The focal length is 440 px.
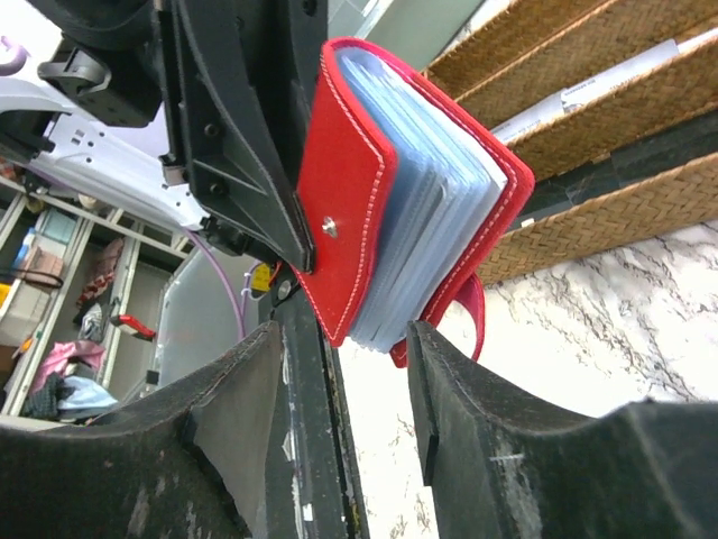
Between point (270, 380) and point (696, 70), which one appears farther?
point (696, 70)

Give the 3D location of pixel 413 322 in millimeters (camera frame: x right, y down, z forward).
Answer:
(17, 16, 145)

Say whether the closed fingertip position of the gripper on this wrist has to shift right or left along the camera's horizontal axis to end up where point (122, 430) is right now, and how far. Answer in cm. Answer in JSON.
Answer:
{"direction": "left", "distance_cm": 2.8}

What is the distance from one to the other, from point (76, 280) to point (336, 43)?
3.018 metres

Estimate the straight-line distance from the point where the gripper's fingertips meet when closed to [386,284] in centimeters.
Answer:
2.1

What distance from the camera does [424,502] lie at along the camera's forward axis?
35.5 cm

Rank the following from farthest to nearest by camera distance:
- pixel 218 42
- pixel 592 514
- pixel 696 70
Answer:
pixel 696 70 → pixel 218 42 → pixel 592 514

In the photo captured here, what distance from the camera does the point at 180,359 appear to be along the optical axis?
883mm

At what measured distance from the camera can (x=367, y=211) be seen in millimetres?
128

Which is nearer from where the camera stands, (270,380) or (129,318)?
(270,380)

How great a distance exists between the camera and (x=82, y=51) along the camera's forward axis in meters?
0.262

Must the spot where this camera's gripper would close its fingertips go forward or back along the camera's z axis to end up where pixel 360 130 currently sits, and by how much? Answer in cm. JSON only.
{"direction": "back", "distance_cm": 2.9}

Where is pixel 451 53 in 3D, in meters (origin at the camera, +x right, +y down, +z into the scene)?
(0.094, -0.231, 0.460)

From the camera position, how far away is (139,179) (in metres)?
0.536

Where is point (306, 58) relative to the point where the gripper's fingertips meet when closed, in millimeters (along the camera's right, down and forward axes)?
(-19, -116, 49)

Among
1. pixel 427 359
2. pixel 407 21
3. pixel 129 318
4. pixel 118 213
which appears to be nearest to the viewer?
pixel 427 359

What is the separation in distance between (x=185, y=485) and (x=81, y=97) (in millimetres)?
312

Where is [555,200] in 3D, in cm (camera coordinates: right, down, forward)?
(15.6, -5.8, 35.3)

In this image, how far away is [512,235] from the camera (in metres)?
0.311

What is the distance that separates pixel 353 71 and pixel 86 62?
0.776 ft

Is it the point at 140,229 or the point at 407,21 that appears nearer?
the point at 407,21

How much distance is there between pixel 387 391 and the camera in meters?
0.431

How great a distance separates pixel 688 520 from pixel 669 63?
0.328 metres

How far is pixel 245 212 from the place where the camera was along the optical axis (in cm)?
21.5

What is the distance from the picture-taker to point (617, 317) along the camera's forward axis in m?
0.297

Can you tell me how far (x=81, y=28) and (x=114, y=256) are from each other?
9.767ft

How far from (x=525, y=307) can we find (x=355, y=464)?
0.732 feet
